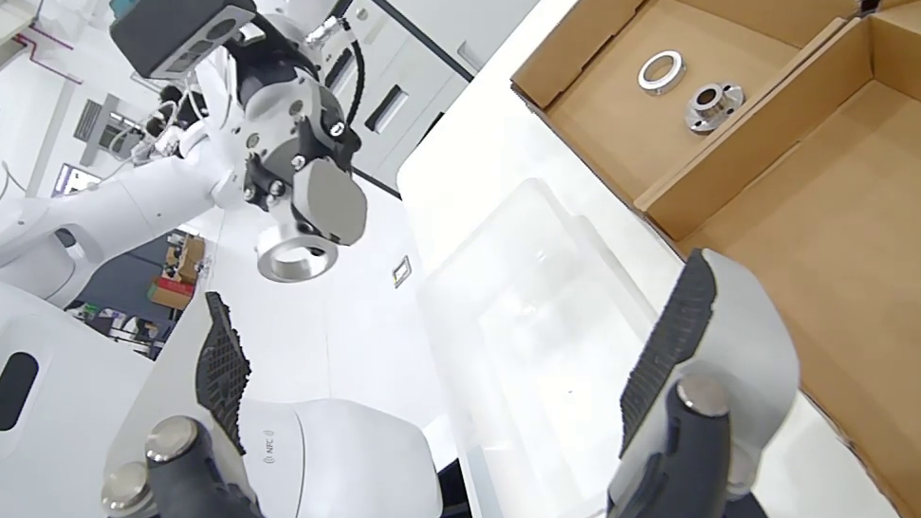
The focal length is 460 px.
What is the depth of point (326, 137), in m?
0.29
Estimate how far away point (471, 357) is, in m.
0.52
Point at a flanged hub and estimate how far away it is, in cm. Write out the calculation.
Pixel: (712, 105)
Edge pixels: (688, 126), (734, 84)
Apparent span = sqrt((734 - 688)^2 + (126 - 84)^2) = 62 px
True span: about 5.8 cm
Distance from the camera = focal length * true span / apparent span = 460 * 5.8 / 62 = 43.0 cm
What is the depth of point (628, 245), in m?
0.46
